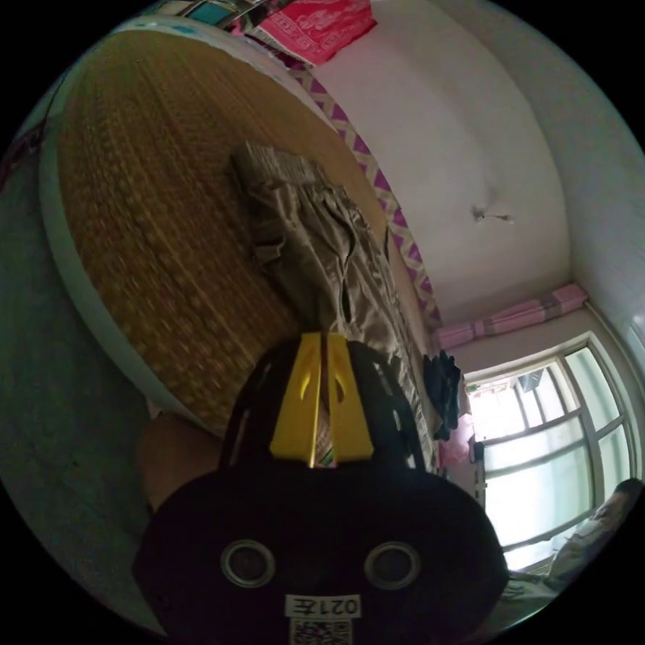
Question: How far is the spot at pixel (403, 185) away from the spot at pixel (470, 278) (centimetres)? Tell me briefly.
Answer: About 127 centimetres, straight-line.

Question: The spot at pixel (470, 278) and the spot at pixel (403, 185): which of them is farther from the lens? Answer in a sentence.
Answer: The spot at pixel (470, 278) is further.

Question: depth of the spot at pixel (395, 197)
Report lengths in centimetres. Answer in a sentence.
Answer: The spot at pixel (395, 197) sits about 171 centimetres away.

